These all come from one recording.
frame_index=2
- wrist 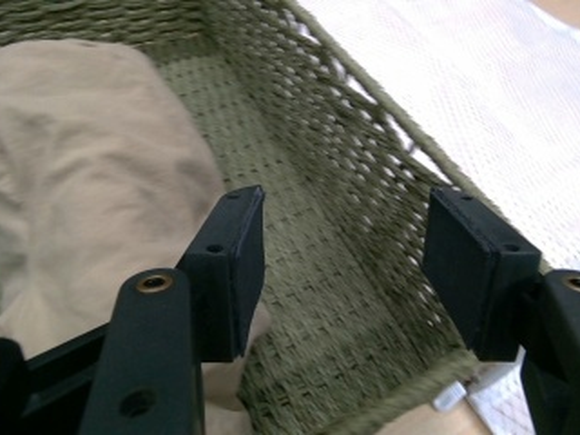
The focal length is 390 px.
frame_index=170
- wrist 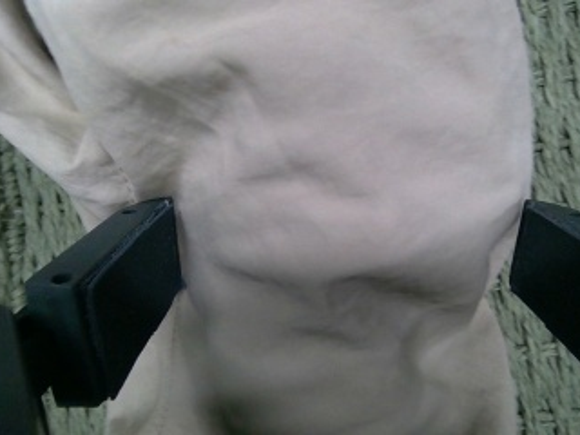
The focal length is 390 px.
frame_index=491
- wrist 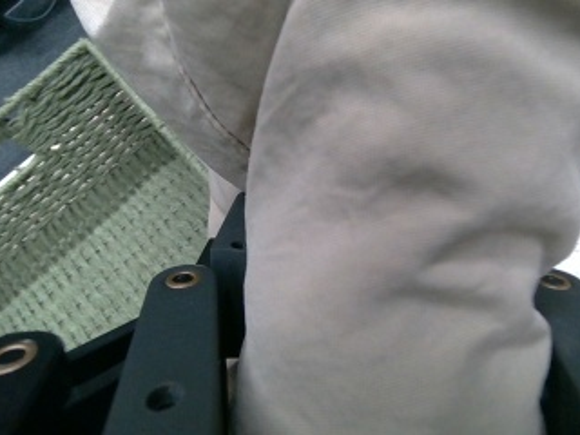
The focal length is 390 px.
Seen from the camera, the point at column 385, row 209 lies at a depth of 5.6 centimetres.
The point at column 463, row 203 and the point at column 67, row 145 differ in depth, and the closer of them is the point at column 463, row 203.
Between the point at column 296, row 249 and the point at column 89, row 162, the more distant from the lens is the point at column 89, row 162.
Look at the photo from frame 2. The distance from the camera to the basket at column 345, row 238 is 26.3 centimetres.
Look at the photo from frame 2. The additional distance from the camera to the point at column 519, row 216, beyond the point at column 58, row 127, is 8.8 centimetres.
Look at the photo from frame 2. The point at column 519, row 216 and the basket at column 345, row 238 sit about 13.7 centimetres from each other.
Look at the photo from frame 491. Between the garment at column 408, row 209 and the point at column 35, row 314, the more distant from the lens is the point at column 35, row 314.
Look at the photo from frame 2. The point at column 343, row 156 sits 22.6 centimetres from the camera.
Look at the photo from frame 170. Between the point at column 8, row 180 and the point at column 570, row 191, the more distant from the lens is the point at column 8, row 180.
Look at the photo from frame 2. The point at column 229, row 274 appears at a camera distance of 8.0 centimetres.
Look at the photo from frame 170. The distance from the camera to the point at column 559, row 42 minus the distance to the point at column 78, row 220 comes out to -2.5 centimetres.
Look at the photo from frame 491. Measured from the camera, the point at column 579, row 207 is 5.9 centimetres away.
